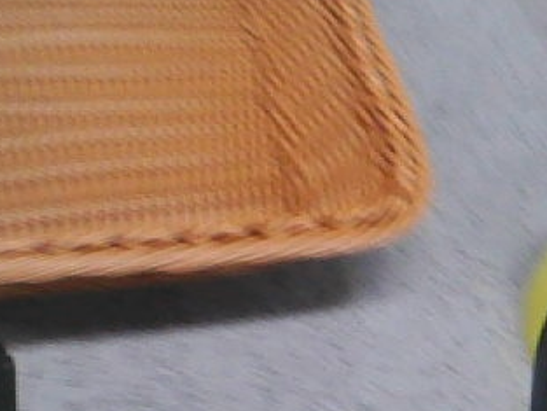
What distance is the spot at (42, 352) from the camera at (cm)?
around 31.2 cm
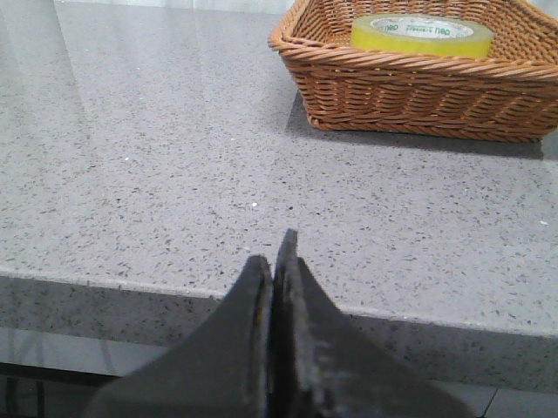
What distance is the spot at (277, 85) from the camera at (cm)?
around 41.9 cm
